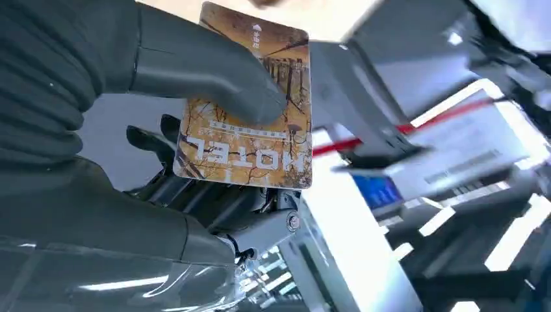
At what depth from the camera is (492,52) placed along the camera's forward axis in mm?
1463

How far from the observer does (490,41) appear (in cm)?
145.3

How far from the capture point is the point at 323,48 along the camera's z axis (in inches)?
57.65

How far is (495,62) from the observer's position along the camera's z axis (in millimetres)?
1481
